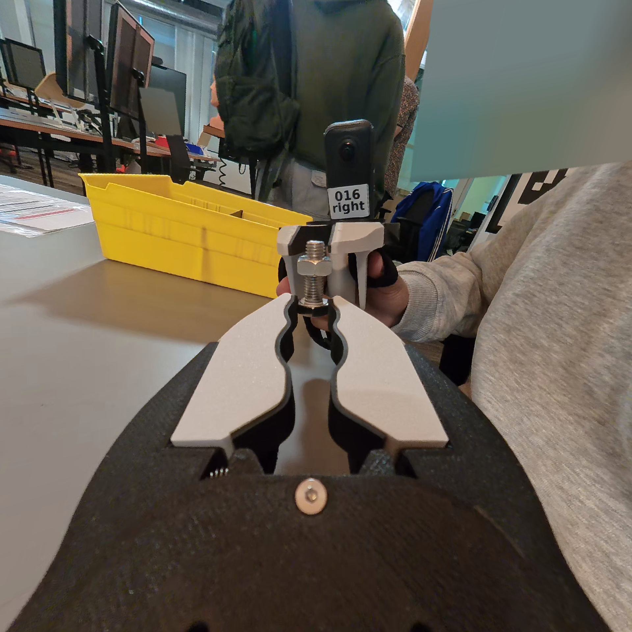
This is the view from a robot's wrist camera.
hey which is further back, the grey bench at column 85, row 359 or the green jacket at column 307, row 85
the green jacket
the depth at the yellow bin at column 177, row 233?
roughly 33.9 cm
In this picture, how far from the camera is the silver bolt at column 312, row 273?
roughly 12.4 cm
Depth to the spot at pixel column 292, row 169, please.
roughly 87.1 cm
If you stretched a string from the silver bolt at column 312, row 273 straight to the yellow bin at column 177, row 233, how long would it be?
roughly 29.0 cm
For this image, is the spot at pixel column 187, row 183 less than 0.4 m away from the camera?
no
